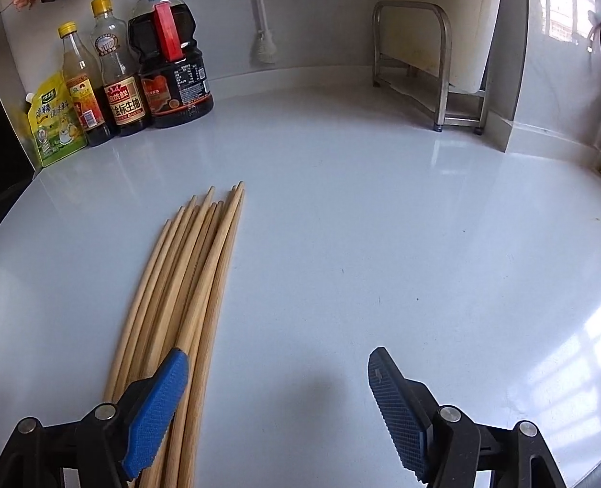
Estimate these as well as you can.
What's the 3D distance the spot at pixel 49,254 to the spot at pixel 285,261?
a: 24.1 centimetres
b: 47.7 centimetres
a
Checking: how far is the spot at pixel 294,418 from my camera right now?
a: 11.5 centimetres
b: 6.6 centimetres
a
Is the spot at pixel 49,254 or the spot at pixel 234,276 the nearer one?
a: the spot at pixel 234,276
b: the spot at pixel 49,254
a
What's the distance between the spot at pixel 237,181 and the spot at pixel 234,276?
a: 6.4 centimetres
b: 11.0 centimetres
b
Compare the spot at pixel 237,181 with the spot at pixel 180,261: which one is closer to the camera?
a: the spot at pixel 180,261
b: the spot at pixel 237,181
a
